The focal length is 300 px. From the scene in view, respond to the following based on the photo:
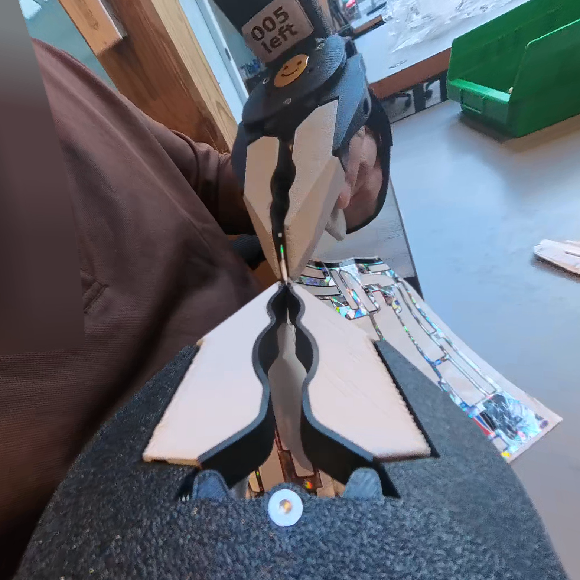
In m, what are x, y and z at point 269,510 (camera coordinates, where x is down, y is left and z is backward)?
(0.038, 0.003, -0.048)

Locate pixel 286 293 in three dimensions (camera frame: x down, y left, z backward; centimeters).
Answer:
(0.2, 0.2, -13.0)

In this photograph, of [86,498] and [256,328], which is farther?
[256,328]

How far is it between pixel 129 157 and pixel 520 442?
37.4cm

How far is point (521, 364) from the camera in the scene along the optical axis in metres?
0.199

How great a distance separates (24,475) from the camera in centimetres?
15.2

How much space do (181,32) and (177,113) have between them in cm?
16.0

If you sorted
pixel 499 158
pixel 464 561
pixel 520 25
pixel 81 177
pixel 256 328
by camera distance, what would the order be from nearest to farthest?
pixel 464 561 → pixel 256 328 → pixel 81 177 → pixel 499 158 → pixel 520 25

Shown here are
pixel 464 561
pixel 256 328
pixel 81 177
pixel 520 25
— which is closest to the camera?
pixel 464 561

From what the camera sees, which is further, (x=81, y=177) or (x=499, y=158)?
(x=499, y=158)

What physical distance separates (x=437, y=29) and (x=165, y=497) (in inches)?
37.42

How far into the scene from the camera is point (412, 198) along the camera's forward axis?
0.414 m

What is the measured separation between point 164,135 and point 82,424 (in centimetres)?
32.9

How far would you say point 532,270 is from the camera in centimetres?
25.3

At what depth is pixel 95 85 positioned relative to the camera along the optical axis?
0.306 m

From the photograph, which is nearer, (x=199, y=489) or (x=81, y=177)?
(x=199, y=489)

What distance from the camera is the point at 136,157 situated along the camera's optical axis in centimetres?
30.2

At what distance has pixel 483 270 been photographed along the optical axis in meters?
0.273

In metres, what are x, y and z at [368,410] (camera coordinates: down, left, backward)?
(0.030, -0.019, -0.071)

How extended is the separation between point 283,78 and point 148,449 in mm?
223

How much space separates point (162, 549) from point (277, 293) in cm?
9.1

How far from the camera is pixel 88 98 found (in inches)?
11.46

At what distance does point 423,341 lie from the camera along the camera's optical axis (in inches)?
9.41
